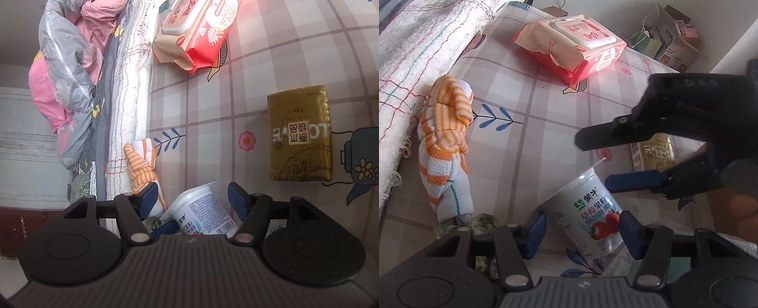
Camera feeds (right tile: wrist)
Input: I want the depth gap: how far behind the spot at 555,279 is the spot at 747,211?
Output: about 5 centimeters
Input: How far is the green crumpled cloth located at 482,223 from where the picture was taken?
Output: about 16 centimeters
Input: What's the camera depth reading for the checked mat located at 536,127?
Output: about 25 centimeters
Input: Along the viewing direction, how far away is the orange-striped knotted towel located at 445,145?
Output: about 14 centimeters
